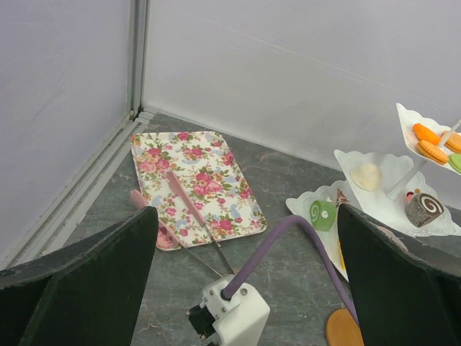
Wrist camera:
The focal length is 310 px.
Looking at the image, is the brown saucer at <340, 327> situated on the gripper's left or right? Right
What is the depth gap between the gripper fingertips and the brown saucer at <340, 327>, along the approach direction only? 4.5 centimeters
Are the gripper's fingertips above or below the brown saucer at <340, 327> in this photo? Above
